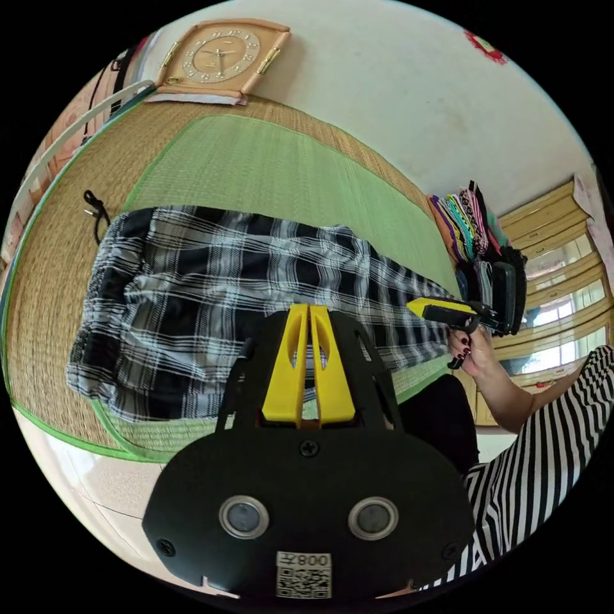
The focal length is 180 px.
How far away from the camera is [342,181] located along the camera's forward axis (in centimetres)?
37.8

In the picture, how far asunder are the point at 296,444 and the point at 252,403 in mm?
26

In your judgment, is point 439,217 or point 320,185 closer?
point 320,185

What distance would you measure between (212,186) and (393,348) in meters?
0.410

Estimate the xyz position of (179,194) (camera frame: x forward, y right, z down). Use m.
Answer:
(0.184, -0.190, -0.174)

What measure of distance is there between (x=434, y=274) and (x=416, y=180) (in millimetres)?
695

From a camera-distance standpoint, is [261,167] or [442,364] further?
[442,364]

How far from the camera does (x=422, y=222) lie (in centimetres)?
60.9

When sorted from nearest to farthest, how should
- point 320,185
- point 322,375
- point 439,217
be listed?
point 322,375
point 320,185
point 439,217

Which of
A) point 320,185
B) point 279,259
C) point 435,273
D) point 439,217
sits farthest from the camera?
point 439,217

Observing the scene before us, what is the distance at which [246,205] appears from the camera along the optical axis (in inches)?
9.26

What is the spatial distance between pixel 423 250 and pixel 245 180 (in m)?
0.566

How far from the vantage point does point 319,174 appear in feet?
1.122

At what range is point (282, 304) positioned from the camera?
212 millimetres

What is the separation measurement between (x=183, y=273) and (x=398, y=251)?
0.457 meters

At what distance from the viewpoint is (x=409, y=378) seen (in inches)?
12.15

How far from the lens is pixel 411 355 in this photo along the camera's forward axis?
0.324 metres

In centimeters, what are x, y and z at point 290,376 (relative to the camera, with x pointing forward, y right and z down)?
(7.6, -0.8, 2.8)

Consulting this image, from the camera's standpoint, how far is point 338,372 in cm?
7.7

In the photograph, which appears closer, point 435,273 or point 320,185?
point 320,185

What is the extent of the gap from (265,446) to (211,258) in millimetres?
190

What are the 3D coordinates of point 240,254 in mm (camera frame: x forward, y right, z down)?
(197, -81, -69)

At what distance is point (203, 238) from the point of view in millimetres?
173
